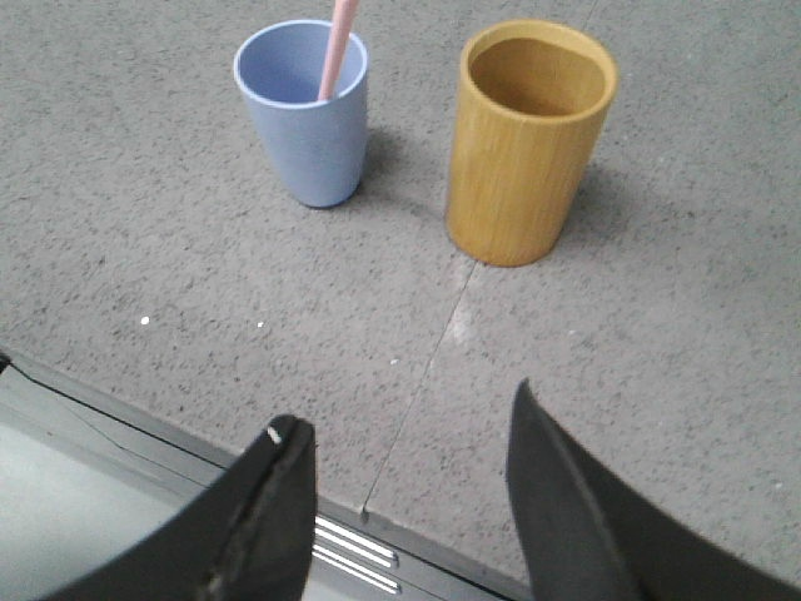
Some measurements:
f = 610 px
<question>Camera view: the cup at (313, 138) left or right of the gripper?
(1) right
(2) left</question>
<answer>2</answer>
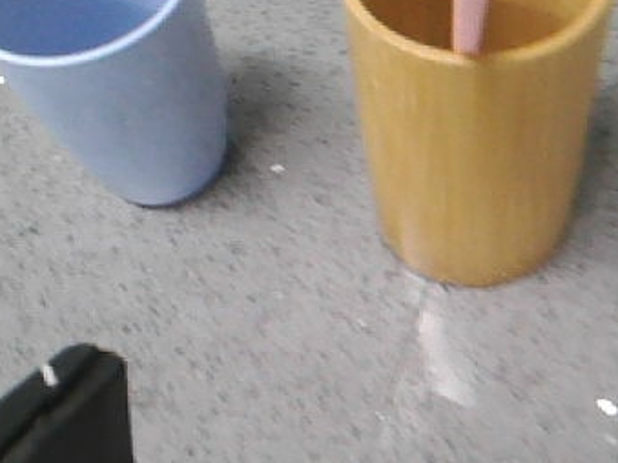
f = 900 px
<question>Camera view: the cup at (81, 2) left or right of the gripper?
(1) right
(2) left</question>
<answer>2</answer>
